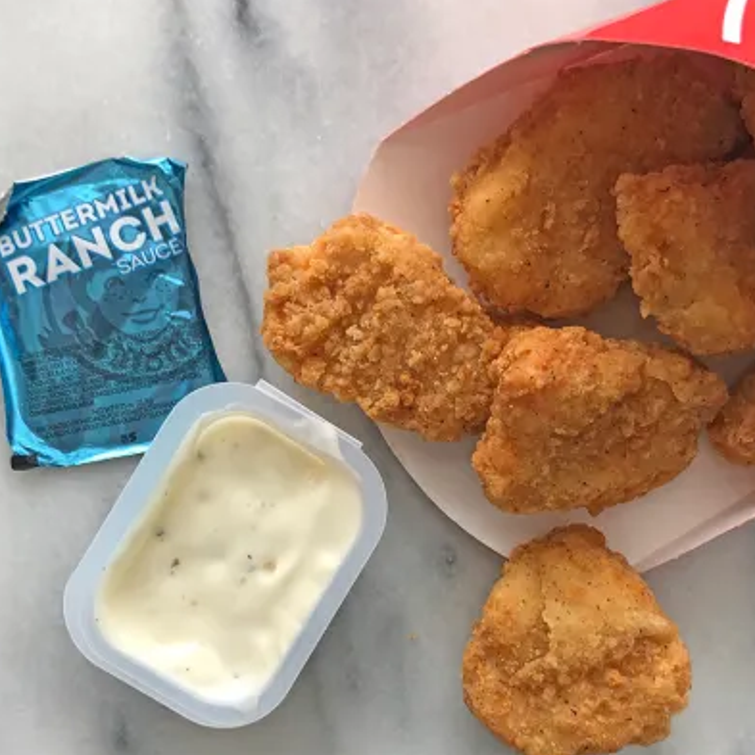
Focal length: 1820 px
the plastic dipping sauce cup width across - 45 mm
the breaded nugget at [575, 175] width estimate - 34 mm
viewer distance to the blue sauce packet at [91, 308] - 352 mm
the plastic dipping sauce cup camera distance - 339 mm
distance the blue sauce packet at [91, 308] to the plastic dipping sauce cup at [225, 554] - 55 mm
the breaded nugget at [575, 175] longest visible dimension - 60 mm
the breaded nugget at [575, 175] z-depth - 331 mm
